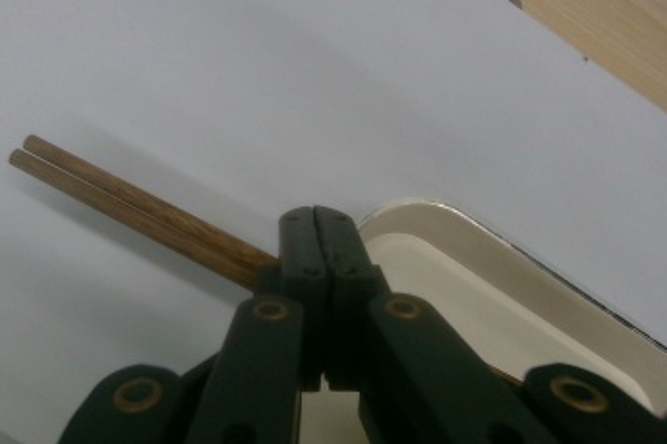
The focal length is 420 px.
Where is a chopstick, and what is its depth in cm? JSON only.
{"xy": [134, 207], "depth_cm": 11.1}
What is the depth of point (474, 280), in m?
0.144
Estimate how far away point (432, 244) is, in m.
0.143
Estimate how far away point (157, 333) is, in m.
0.127
